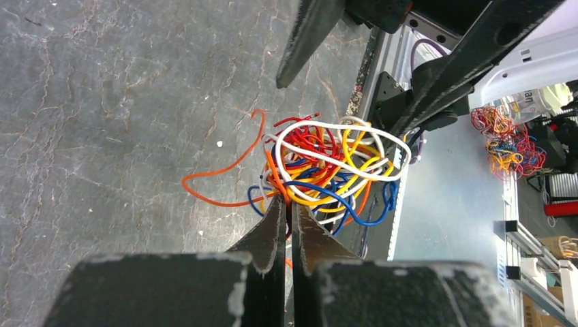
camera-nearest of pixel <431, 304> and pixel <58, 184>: pixel <431, 304>
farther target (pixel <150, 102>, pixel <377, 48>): pixel <377, 48>
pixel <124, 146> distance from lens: 27.1 cm
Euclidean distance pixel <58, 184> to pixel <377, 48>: 54.9 cm
